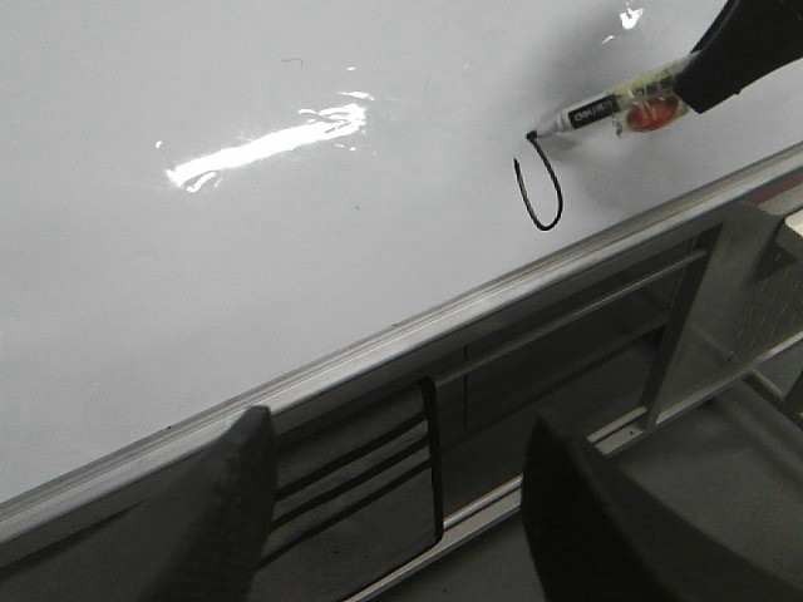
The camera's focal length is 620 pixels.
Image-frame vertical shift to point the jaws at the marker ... up
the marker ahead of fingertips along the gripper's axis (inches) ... 10.0
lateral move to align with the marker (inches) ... right 5.4
